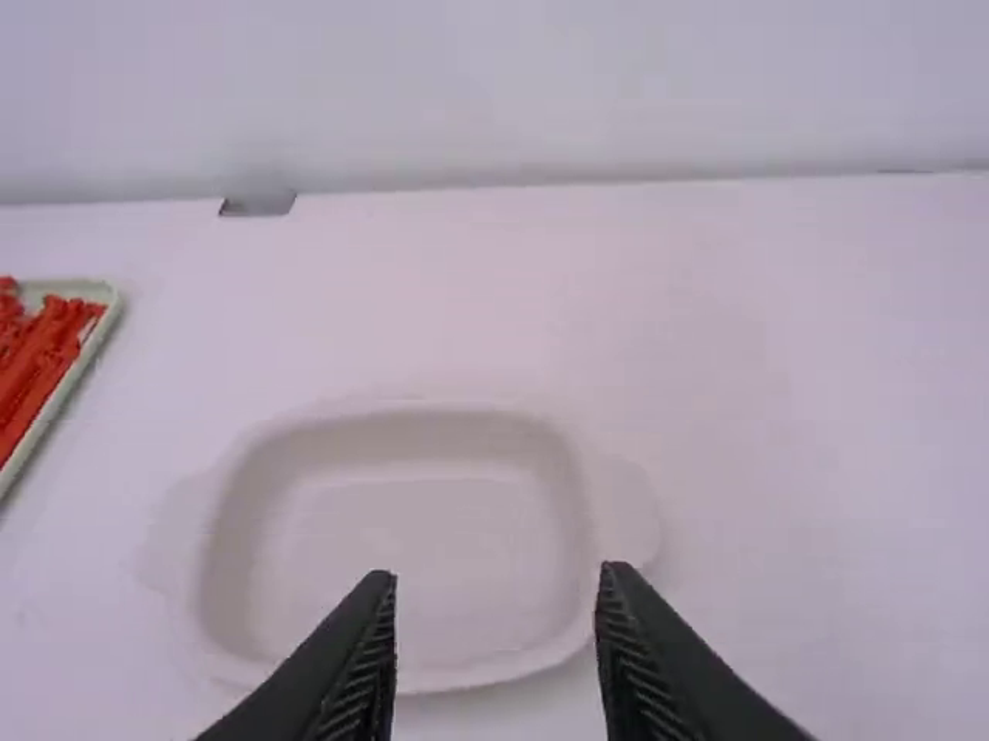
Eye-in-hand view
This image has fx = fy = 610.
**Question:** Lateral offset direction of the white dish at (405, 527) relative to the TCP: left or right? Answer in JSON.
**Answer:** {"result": "left"}

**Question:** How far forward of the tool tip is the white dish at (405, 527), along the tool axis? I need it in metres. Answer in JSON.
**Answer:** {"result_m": 0.186}

